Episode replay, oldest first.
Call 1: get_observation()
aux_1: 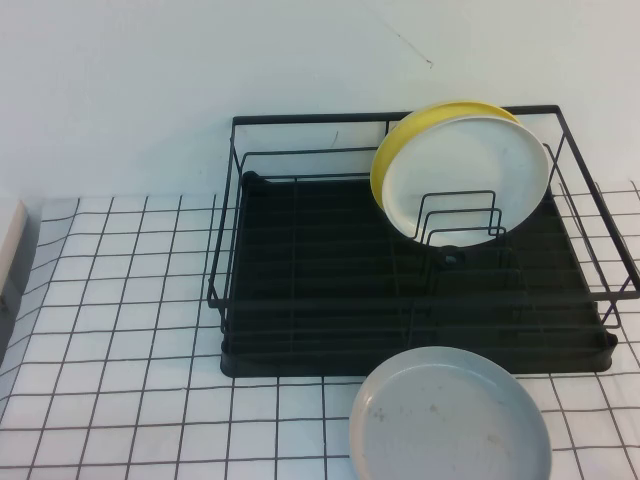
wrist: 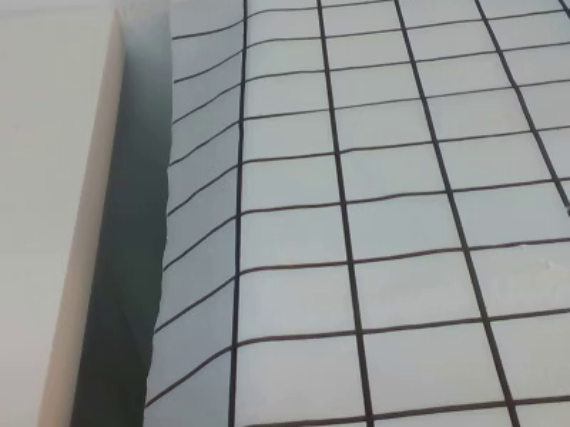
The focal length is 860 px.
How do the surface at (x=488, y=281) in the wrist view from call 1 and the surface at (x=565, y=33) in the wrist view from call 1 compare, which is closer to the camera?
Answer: surface at (x=488, y=281) in the wrist view from call 1
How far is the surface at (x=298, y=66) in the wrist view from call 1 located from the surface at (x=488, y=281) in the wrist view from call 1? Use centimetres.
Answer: 21.3
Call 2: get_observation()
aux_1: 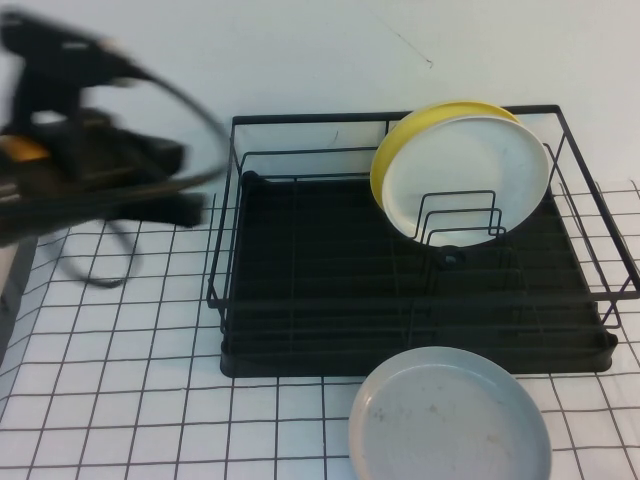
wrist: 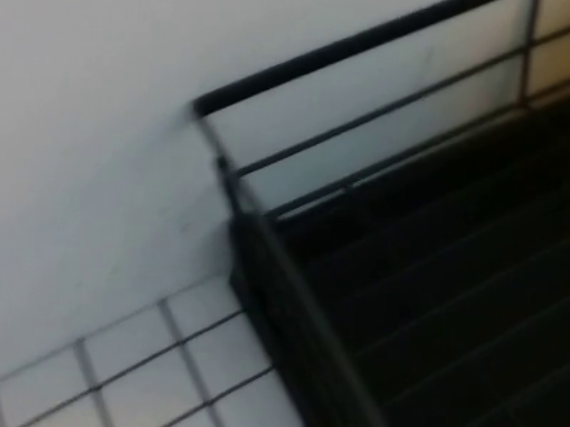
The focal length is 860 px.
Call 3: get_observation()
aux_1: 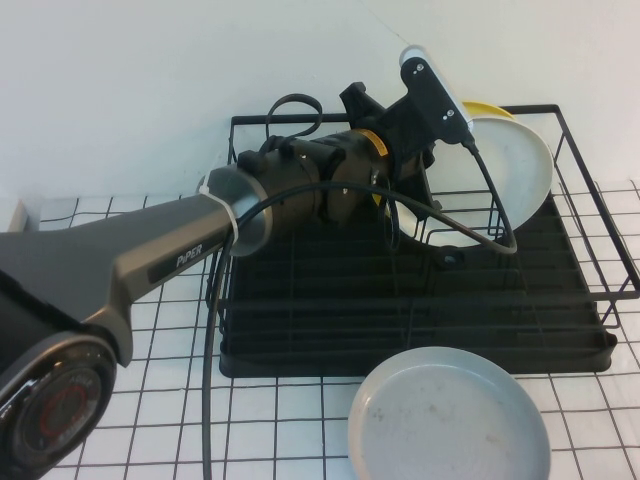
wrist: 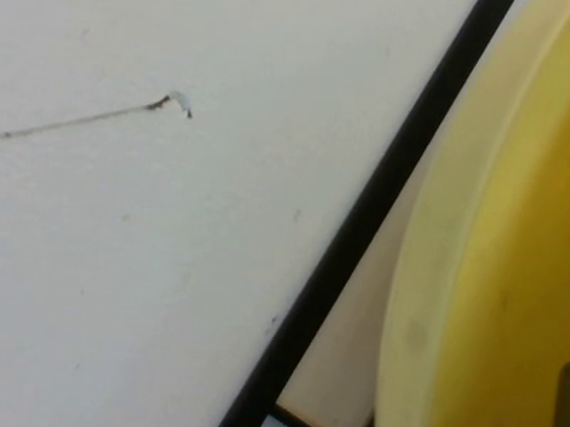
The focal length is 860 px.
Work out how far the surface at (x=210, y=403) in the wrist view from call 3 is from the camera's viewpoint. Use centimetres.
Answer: 23.4
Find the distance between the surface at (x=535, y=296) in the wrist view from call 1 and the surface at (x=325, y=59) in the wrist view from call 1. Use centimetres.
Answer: 22.9
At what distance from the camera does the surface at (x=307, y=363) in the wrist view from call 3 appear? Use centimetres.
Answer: 25.4
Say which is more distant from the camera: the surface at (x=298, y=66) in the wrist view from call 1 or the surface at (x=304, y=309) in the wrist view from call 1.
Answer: surface at (x=298, y=66) in the wrist view from call 1
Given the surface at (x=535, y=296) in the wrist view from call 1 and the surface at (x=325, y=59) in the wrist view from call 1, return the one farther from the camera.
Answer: surface at (x=325, y=59) in the wrist view from call 1
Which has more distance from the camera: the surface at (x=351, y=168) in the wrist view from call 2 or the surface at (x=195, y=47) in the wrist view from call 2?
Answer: surface at (x=351, y=168) in the wrist view from call 2
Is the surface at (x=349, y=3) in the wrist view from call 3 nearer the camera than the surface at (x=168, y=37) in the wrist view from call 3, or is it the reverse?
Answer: surface at (x=168, y=37) in the wrist view from call 3
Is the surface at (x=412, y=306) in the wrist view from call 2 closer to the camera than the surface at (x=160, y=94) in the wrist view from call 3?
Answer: nope
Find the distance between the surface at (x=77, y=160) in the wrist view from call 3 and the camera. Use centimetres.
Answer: 19.5
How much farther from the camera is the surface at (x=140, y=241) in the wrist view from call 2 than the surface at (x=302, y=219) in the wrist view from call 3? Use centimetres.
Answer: 24.2
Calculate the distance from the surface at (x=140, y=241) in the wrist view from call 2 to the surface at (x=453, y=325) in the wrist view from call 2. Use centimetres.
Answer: 17.9
